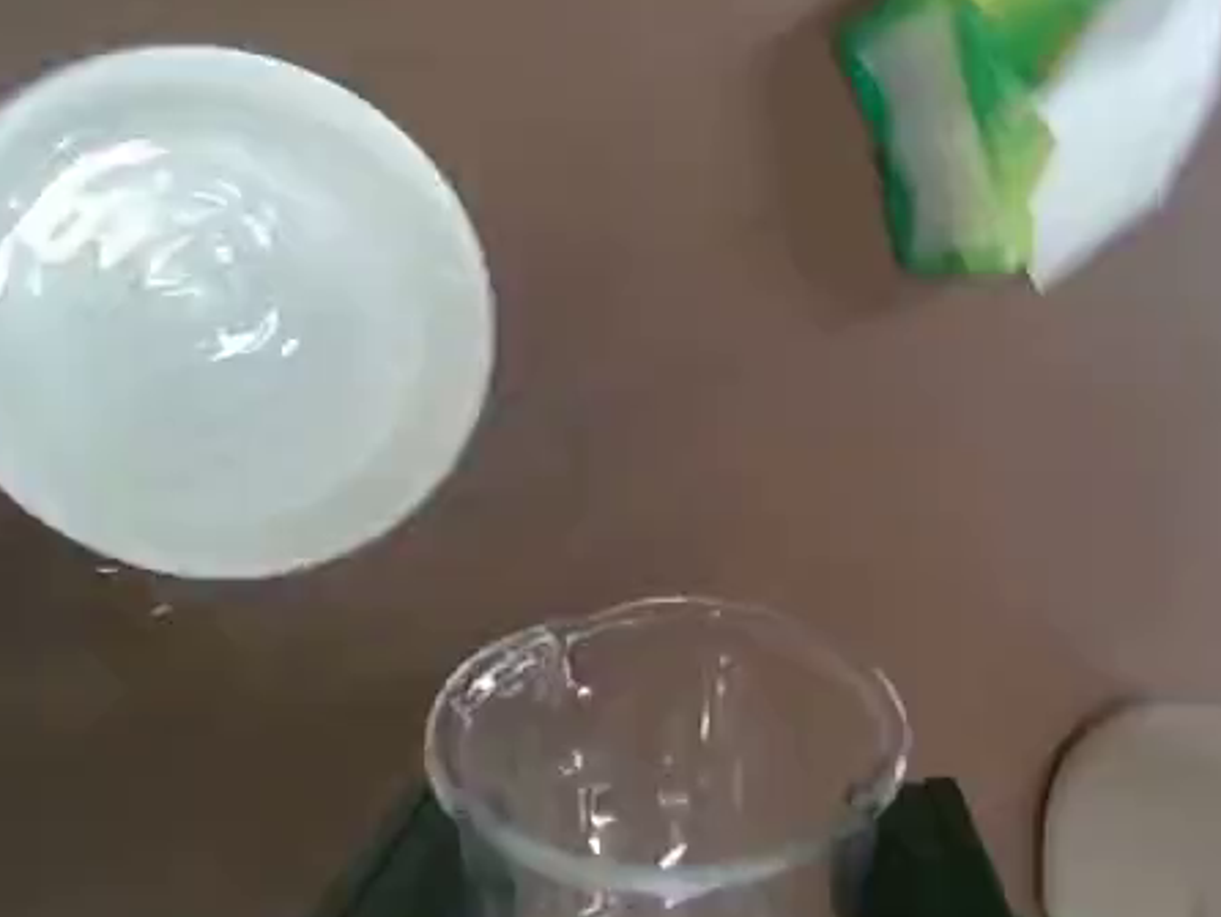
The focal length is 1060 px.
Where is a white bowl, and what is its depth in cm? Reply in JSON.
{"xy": [203, 294], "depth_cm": 26.8}
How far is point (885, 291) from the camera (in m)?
0.41
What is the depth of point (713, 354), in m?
0.37
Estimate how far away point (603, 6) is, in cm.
33.2
